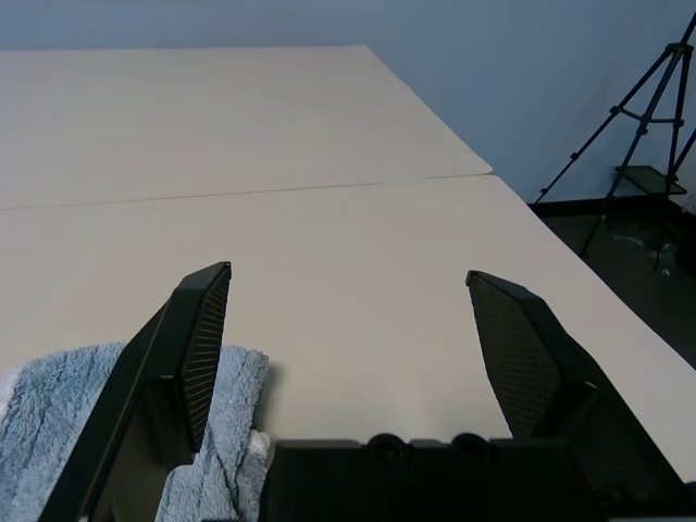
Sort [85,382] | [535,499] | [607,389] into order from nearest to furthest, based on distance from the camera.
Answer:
[535,499], [607,389], [85,382]

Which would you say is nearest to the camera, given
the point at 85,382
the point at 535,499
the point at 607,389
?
the point at 535,499

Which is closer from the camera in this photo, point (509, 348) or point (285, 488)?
point (285, 488)

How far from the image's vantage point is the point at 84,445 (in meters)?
0.065

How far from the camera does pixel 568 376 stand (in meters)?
0.082

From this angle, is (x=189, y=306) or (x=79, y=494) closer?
(x=79, y=494)

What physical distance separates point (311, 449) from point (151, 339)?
42mm

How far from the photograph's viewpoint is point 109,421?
69 millimetres

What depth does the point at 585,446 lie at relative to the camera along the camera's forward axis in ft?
0.268

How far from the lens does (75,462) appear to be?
2.47 inches

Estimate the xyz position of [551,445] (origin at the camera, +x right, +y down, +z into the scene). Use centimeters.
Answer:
(3.2, 2.8, 6.5)

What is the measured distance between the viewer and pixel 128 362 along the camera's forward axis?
8.1cm

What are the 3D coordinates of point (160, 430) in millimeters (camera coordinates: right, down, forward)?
(-35, 32, 81)

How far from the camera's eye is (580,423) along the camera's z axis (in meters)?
0.083

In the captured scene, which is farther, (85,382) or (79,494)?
(85,382)

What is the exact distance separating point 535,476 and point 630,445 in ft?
0.077

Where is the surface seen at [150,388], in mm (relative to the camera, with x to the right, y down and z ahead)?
(-35, 23, 77)

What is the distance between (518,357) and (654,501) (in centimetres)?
3.8

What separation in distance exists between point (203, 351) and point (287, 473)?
44mm

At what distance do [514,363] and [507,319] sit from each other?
11 mm

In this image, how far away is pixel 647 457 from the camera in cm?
6.9

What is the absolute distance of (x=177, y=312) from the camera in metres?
0.093

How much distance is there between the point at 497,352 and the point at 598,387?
0.104 feet
